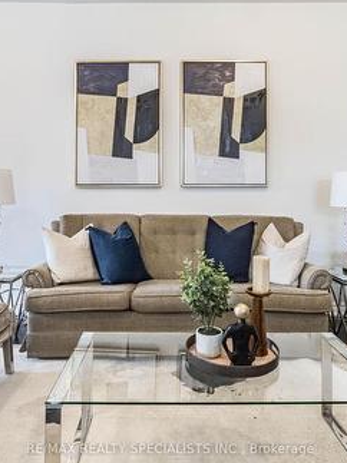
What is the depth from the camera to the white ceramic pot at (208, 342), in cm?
180.0
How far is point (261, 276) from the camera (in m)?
1.737
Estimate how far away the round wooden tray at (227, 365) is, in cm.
173.9
